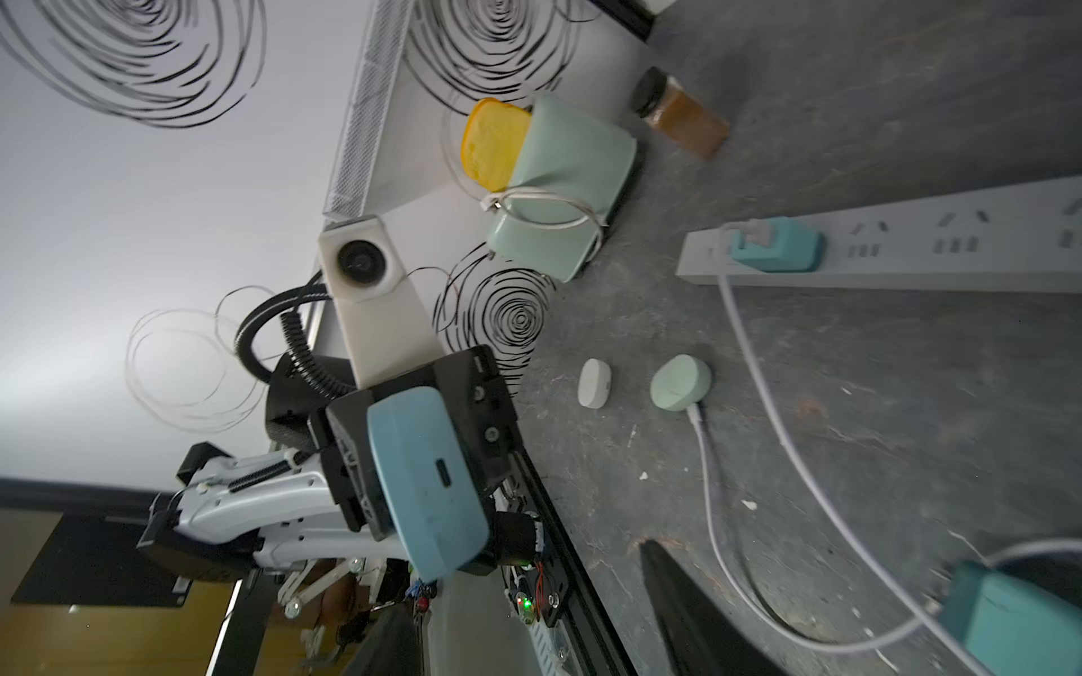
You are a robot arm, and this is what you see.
Measured across, the mint case comes to 6.3 centimetres.
In this image, the depth of the mint case is roughly 36.7 centimetres.
